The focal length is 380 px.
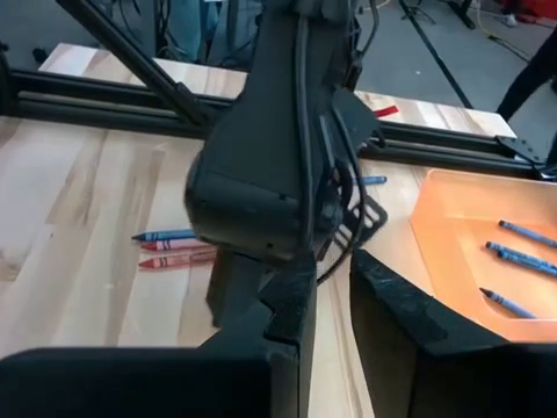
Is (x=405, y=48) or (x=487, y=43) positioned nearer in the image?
(x=405, y=48)

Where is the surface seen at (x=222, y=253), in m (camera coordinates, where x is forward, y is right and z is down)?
(0.271, -0.039, 0.031)

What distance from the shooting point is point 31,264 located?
333 mm

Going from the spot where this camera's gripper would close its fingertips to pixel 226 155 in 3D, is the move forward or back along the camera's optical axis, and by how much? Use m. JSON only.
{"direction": "forward", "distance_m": 0.071}

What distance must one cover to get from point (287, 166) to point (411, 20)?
3923 millimetres

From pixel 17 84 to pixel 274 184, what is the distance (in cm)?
43.3

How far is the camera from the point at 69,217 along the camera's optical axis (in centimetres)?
37.2

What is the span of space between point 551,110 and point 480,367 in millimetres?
3385

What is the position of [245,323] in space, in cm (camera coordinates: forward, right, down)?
(6.6, -0.6, 2.0)

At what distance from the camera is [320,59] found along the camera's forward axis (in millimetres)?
166

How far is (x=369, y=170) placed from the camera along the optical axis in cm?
50.3

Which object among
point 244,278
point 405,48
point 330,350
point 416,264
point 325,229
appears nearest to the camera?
point 325,229

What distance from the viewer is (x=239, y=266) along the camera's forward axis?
0.852 ft

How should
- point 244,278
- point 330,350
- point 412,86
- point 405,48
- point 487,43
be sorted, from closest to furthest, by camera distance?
point 244,278 < point 330,350 < point 412,86 < point 405,48 < point 487,43

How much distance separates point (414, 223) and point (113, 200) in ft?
1.099

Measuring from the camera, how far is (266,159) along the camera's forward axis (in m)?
0.177

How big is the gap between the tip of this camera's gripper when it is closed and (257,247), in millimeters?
93

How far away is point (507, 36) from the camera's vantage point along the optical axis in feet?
11.681

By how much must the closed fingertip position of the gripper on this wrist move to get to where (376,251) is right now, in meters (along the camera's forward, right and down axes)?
(0.299, 0.089, 0.028)

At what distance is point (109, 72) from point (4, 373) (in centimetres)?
58.3

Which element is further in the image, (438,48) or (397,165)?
(438,48)

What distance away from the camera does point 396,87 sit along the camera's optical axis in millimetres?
2466

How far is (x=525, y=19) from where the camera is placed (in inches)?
157.64

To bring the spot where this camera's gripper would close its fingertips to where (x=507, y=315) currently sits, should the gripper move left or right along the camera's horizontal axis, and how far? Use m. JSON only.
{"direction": "right", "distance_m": 0.220}

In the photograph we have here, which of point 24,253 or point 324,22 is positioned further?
point 24,253

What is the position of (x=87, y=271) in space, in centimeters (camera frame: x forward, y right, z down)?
(33.7, -16.4, 5.4)

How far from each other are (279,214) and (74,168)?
32.1cm
